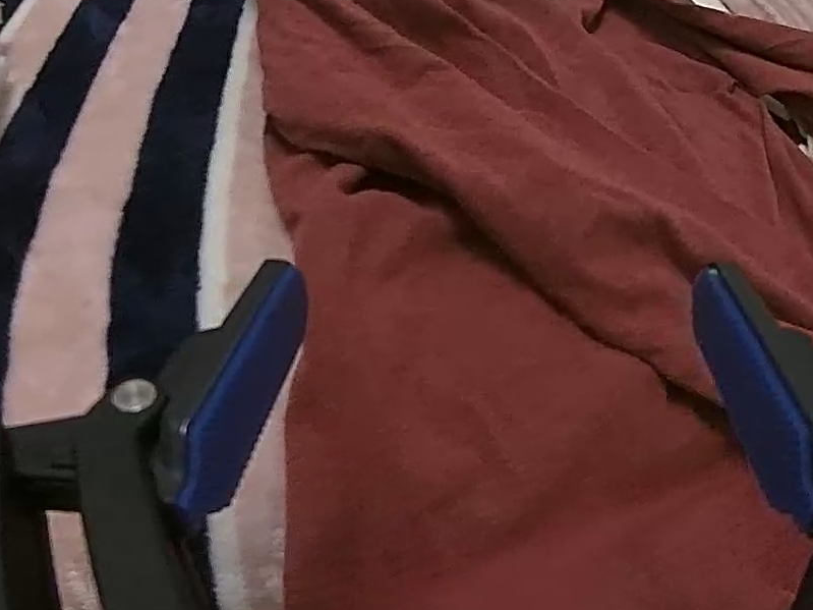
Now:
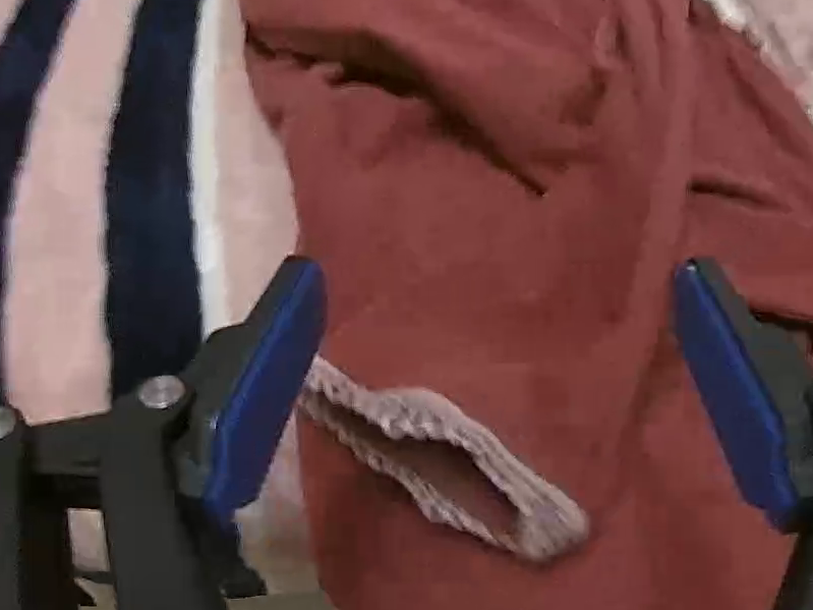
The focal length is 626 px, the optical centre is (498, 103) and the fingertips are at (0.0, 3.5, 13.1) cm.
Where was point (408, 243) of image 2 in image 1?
[420, 366]
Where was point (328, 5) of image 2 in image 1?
[351, 100]
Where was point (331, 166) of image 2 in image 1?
[343, 278]
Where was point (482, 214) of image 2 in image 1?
[500, 337]
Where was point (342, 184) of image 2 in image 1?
[354, 298]
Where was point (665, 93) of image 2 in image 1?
[704, 200]
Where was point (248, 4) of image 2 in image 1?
[271, 92]
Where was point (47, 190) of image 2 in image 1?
[55, 275]
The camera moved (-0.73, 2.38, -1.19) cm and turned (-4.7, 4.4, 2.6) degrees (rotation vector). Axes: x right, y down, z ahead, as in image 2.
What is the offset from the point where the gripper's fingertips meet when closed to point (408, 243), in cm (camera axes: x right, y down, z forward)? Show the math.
In image 1: (420, 366)
Lens distortion: too large to triangulate
Depth ≈ 21.1 cm
Right of the camera = (x − centre x) × depth ÷ focal length = (408 − 498) × 21.1 ÷ 626 = -3.0 cm
Down from the camera = (y − centre y) × depth ÷ focal length = (243 − 103) × 21.1 ÷ 626 = 4.7 cm
Offset = (right, down, depth) − fingertips = (-3.0, 4.7, 21.1) − (0.0, 3.5, 13.1) = (-3.0, 1.2, 8.0) cm
Would the fingertips close on that exact spot? no
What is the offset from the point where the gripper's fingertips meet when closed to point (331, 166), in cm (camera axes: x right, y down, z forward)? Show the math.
In image 1: (343, 278)
Lens distortion: too large to triangulate
Depth ≈ 21.4 cm
Right of the camera ≈ -5.9 cm
Down from the camera ≈ 2.2 cm
Offset = (right, down, depth) − fingertips = (-5.9, 2.2, 21.4) − (0.0, 3.5, 13.1) = (-5.9, -1.3, 8.3) cm
Would the fingertips close on that exact spot? no
